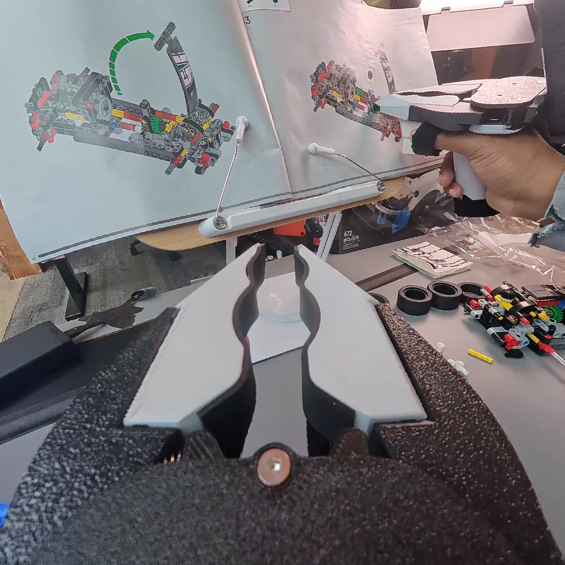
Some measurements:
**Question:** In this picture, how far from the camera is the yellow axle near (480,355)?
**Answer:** 314 millimetres

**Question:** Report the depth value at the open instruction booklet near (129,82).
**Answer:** 231 millimetres

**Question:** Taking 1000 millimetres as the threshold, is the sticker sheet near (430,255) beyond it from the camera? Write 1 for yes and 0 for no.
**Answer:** 0

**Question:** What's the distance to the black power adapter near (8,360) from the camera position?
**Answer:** 326 millimetres

